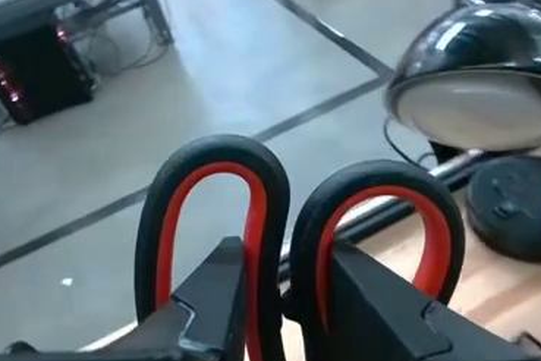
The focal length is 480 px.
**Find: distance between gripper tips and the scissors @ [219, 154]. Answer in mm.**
33mm

